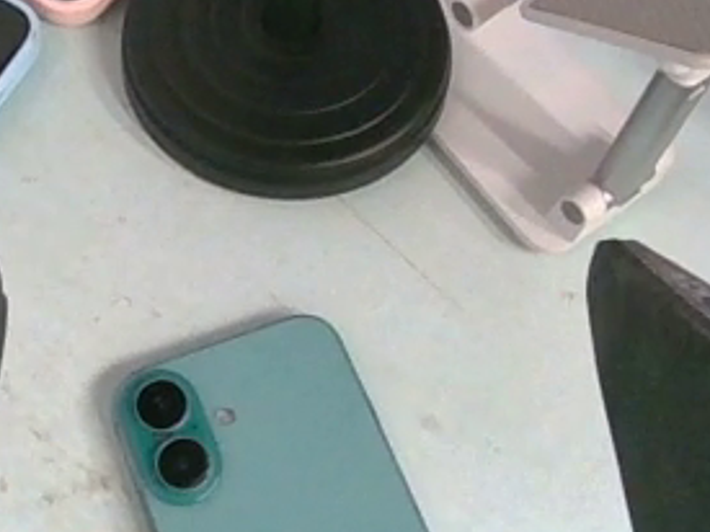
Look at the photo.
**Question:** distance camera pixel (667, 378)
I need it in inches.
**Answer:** 4.8

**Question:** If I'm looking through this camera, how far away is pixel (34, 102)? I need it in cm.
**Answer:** 35.6

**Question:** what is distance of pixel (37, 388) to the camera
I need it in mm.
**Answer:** 319

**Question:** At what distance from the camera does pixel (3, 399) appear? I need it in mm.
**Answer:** 316

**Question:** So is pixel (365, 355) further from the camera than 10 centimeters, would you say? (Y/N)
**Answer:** Y

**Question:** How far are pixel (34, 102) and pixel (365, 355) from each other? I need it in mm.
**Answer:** 135

